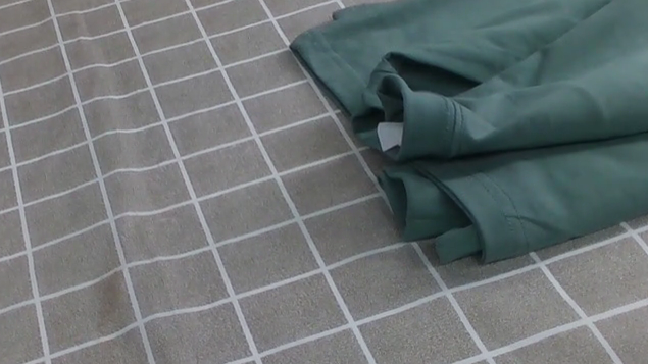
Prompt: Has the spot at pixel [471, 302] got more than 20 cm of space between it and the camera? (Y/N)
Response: Y.

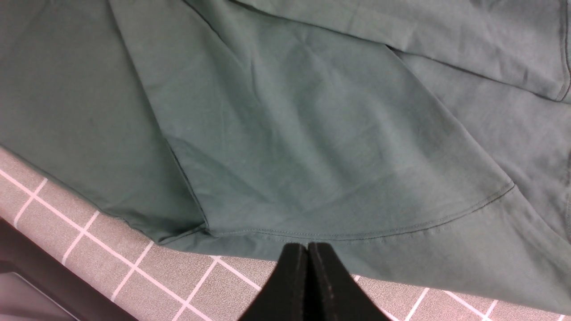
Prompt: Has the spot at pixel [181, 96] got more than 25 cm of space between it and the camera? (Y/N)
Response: Y.

